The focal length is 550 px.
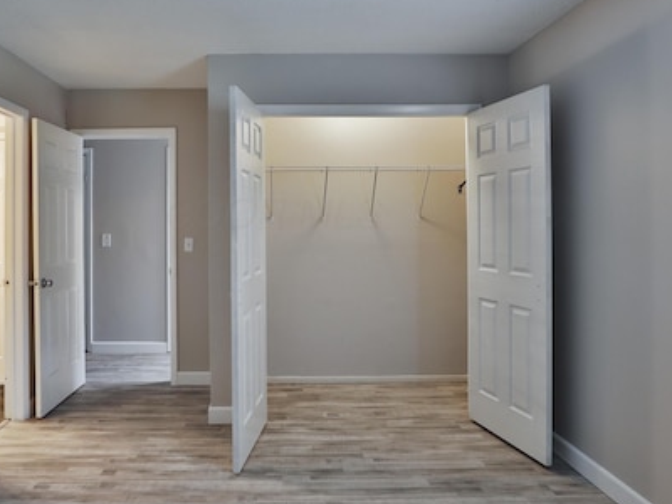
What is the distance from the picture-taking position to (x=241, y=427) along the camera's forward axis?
112 inches

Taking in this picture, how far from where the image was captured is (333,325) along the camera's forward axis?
4.41 m

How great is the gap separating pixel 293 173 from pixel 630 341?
101 inches

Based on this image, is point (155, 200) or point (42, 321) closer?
point (42, 321)

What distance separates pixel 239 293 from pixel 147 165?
2.96m

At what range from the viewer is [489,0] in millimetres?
2711

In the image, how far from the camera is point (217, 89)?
339 centimetres

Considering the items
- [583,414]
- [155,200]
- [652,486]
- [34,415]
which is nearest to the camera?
[652,486]

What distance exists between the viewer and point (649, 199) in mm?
2422

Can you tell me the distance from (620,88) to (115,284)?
4.54m

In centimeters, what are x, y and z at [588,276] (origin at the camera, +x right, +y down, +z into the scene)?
(123, 11, 288)

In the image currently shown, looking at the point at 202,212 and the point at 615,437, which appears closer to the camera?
the point at 615,437

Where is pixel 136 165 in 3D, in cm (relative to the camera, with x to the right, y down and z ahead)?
(-199, -86, 522)

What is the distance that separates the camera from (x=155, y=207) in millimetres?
5273

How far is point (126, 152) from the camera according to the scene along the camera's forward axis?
5.21m

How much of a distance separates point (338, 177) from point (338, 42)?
1296mm

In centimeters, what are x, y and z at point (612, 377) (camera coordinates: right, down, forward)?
(125, 56, 273)

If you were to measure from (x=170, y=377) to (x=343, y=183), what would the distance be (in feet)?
6.94

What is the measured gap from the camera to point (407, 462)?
10.0 ft

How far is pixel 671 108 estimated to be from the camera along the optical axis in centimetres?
227

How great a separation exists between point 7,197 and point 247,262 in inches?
67.4

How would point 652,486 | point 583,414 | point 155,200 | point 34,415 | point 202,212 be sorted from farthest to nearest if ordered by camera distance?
point 155,200 → point 202,212 → point 34,415 → point 583,414 → point 652,486
